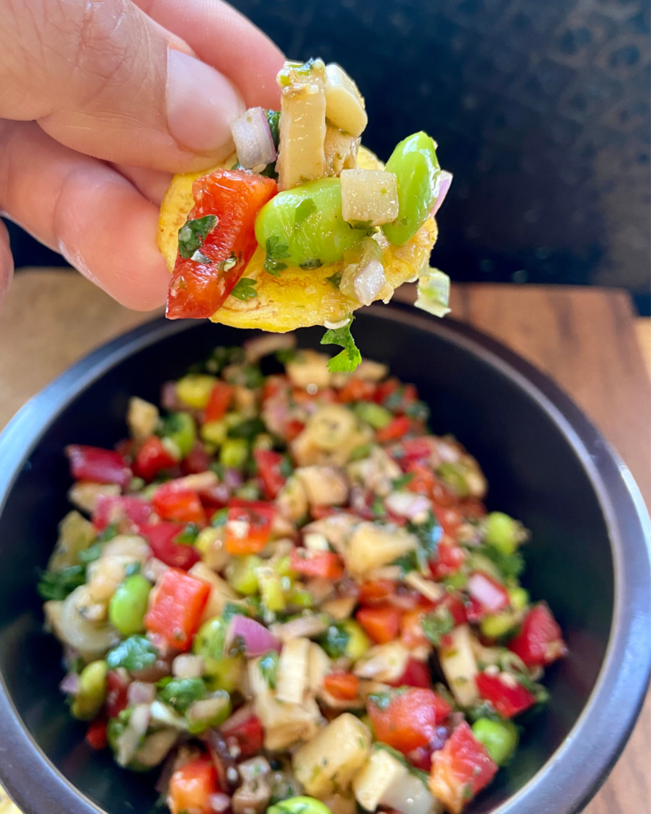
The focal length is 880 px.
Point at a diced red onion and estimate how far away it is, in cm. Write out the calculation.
Pixel: (253, 139)
Edge pixels: (248, 109), (259, 172)
Size in the image = √((259 − 248)² + (172 − 109)²) = 64 px
Actual size ≈ 1.0 cm
Distance = focal length × actual size / size in the image = 880 × 1.0 / 64 = 13.8 cm
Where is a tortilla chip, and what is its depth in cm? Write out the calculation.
Pixel: (292, 281)
Edge pixels: (160, 250), (412, 279)
Size in the image = √((412 − 160)² + (279 − 250)²) = 254 px
Actual size ≈ 4.0 cm
Distance = focal length × actual size / size in the image = 880 × 4.0 / 254 = 13.9 cm
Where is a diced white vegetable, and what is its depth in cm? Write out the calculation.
Pixel: (302, 126)
Edge pixels: (297, 184), (315, 61)
Size in the image = √((315 − 297)² + (184 − 61)²) = 124 px
Actual size ≈ 1.9 cm
Distance = focal length × actual size / size in the image = 880 × 1.9 / 124 = 13.5 cm
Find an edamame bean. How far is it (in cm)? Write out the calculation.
Pixel: (412, 185)
Edge pixels: (403, 244), (420, 132)
Size in the image = √((420 − 403)² + (244 − 132)²) = 113 px
Actual size ≈ 1.7 cm
Distance = focal length × actual size / size in the image = 880 × 1.7 / 113 = 13.2 cm
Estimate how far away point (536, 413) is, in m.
0.189
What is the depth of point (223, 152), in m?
0.159
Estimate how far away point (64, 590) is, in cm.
18.7
